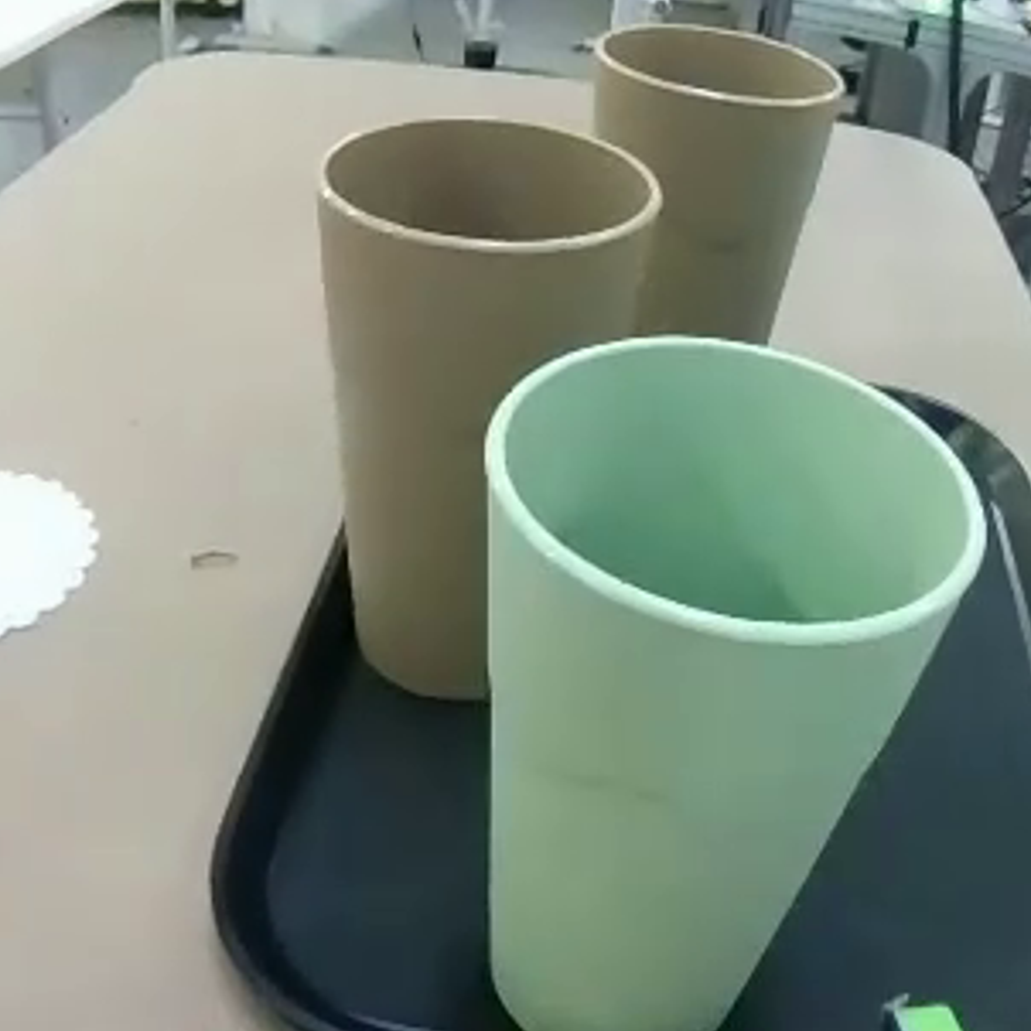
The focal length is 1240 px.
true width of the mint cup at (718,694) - 7.3 cm
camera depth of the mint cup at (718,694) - 18.6 cm
